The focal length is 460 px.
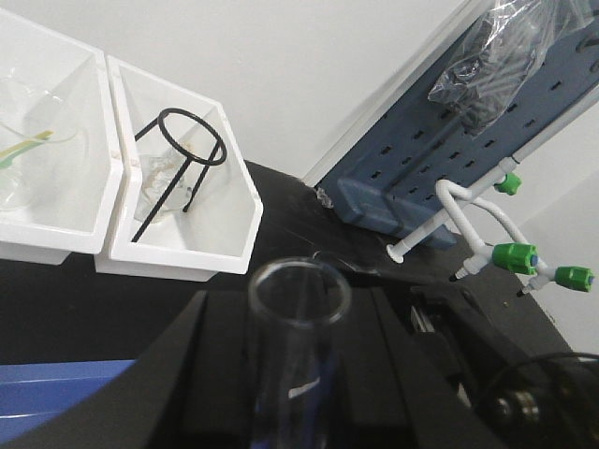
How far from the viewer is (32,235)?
36.4cm

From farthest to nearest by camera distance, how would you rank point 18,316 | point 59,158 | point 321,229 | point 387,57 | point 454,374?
point 321,229 → point 387,57 → point 59,158 → point 18,316 → point 454,374

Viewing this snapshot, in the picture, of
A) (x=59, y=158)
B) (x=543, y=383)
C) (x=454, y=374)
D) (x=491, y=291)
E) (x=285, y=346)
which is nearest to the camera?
(x=285, y=346)

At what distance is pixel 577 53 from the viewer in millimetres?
841

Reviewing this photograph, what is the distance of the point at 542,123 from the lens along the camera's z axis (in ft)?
3.211

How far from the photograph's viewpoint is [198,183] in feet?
1.817

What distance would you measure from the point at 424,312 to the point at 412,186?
738 millimetres

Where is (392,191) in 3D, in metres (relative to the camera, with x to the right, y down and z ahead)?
(0.220, -0.031, 0.981)

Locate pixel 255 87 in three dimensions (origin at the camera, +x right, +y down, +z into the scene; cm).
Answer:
(-5.1, -17.8, 69.4)

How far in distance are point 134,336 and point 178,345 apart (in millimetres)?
382

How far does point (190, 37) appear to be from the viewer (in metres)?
0.598

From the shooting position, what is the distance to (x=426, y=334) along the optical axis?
0.197m

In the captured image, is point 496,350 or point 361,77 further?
point 361,77

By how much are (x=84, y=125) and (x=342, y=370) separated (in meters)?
0.430

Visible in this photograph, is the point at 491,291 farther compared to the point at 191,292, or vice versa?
the point at 491,291

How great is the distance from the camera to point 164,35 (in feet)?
1.914

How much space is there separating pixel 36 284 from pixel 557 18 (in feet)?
2.621

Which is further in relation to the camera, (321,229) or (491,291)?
(491,291)

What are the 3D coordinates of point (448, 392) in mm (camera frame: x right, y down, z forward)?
(26, 31, 77)

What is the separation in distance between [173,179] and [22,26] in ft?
0.683

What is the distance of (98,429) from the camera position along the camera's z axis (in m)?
0.063

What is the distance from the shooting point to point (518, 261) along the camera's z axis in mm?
631

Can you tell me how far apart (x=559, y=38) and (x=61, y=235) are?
783 millimetres
